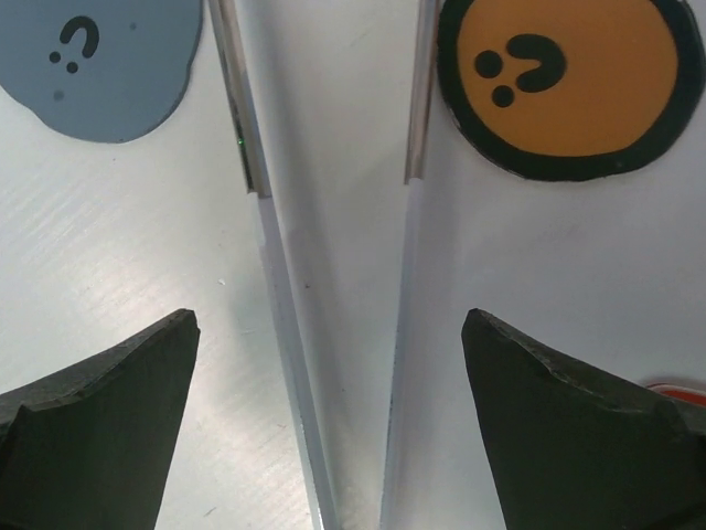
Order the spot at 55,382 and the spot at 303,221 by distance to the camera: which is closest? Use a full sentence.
Between the spot at 303,221 and the spot at 55,382, the nearer to the camera turns out to be the spot at 55,382.

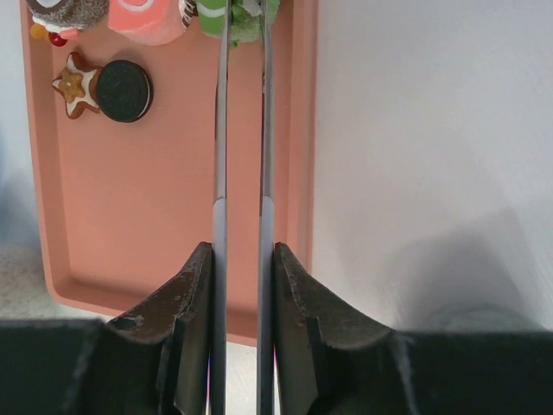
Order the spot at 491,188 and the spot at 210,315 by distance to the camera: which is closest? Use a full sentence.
Between the spot at 210,315 and the spot at 491,188, the nearer to the camera turns out to be the spot at 210,315.

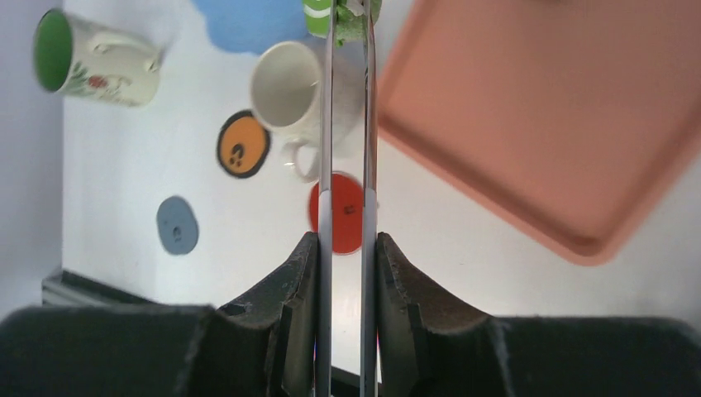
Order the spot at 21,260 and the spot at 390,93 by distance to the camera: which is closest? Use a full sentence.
Between the spot at 390,93 and the spot at 21,260, the nearer to the camera turns out to be the spot at 390,93.

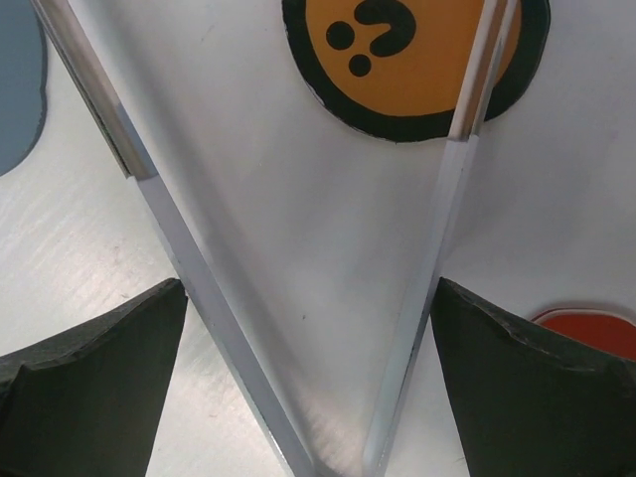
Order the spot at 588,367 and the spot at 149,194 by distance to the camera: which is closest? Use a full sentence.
Between the spot at 149,194 and the spot at 588,367, the nearer to the camera turns out to be the spot at 588,367.

